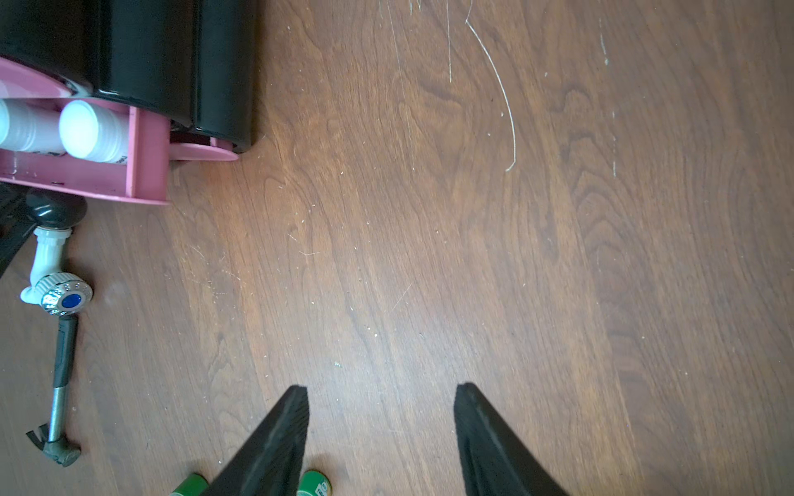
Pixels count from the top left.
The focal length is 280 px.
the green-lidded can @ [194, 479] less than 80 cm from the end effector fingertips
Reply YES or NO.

YES

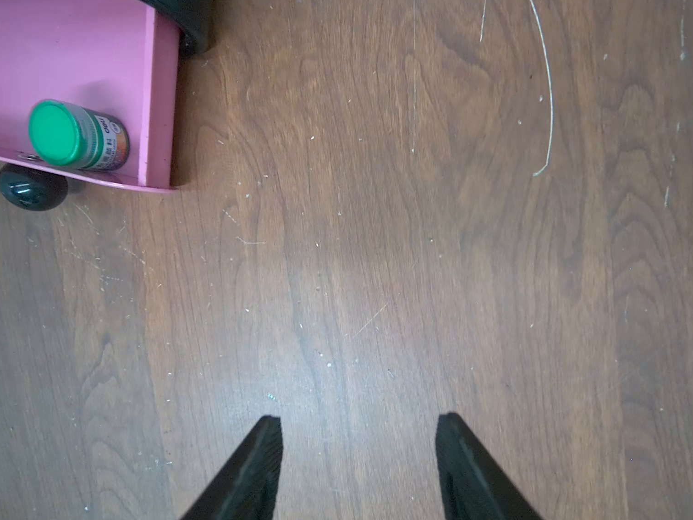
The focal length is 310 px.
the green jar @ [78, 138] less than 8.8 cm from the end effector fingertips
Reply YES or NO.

NO

